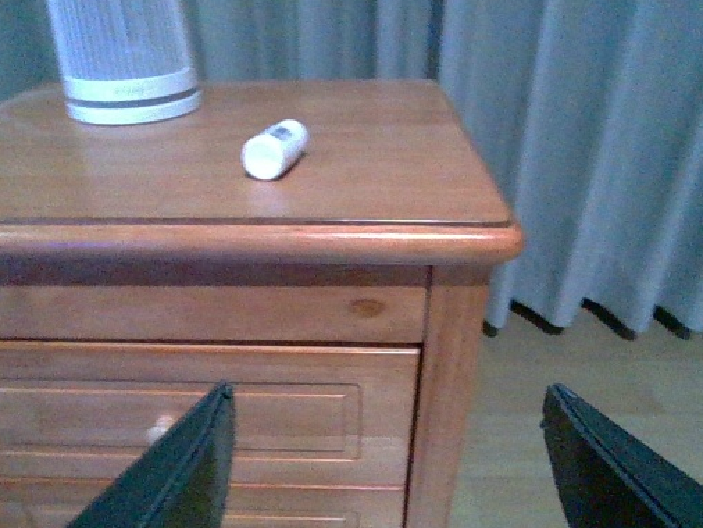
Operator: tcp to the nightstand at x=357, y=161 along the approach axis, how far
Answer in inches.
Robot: 12.9 inches.
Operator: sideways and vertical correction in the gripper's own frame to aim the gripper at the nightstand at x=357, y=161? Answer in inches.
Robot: 0.1 inches right, then 2.4 inches down.
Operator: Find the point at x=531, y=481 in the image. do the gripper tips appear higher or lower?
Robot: Higher.
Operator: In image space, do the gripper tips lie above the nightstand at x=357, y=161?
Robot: No.
